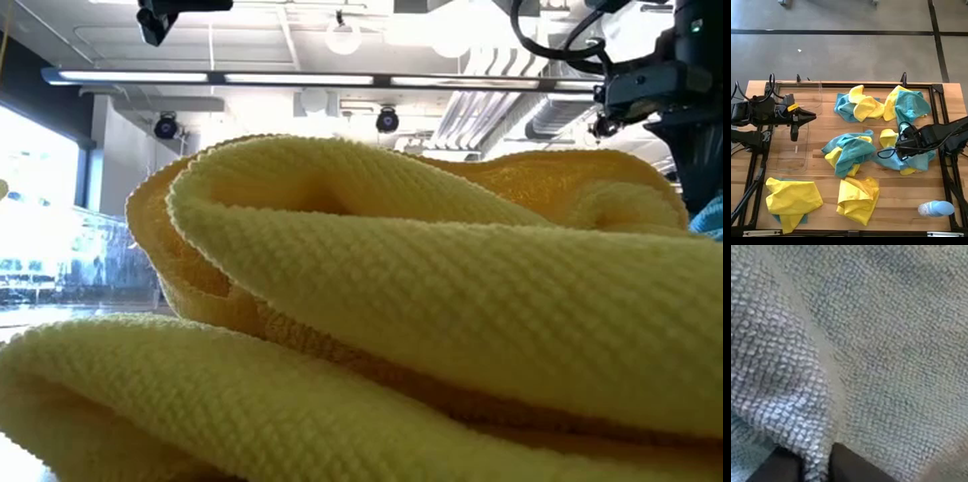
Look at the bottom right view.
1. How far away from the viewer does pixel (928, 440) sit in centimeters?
About 13.6cm
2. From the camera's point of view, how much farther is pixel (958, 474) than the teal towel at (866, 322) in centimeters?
About 2.4cm
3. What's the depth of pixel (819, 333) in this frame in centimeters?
About 11.8cm
